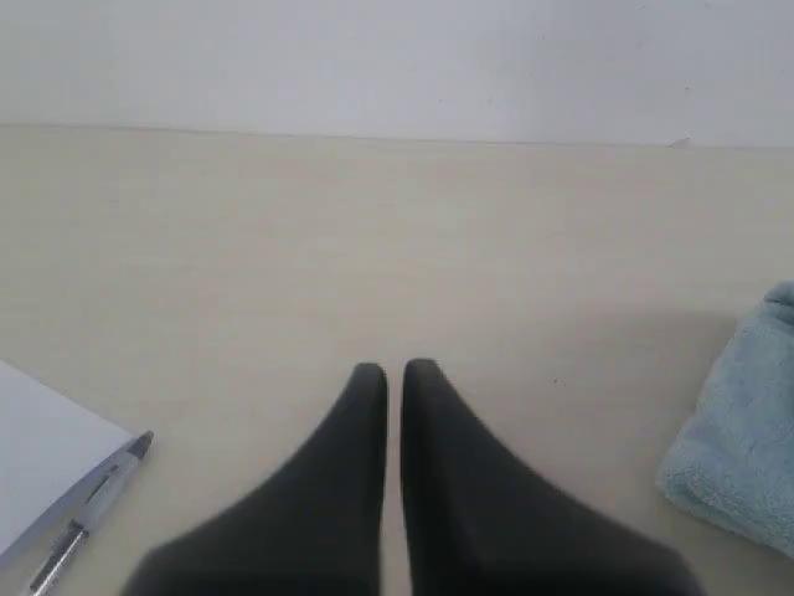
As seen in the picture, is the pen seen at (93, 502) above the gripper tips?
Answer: no
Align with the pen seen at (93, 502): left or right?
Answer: left
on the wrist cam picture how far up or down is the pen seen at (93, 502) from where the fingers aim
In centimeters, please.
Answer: down: 13.1 cm
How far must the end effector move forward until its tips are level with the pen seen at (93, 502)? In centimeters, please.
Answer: ~13.2 cm
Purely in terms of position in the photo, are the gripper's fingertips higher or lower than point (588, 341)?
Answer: lower
